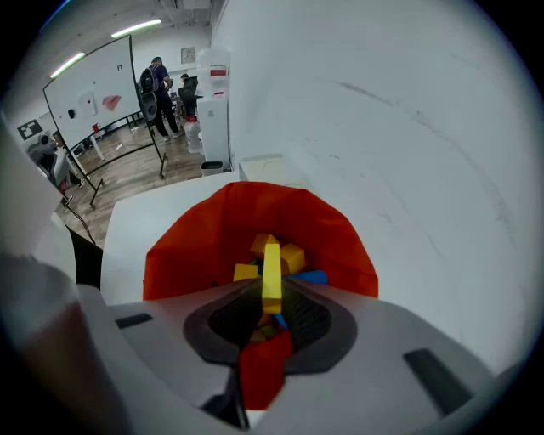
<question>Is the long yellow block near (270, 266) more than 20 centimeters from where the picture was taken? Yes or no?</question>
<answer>no</answer>
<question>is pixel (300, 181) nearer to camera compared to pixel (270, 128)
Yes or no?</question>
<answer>yes</answer>
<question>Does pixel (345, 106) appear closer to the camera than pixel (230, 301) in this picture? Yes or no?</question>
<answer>no</answer>
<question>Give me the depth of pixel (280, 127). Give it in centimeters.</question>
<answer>36.3 centimeters</answer>
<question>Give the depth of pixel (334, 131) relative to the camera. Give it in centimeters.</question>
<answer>20.3 centimeters</answer>
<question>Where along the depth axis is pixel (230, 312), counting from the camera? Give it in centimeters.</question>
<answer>6.5 centimeters</answer>
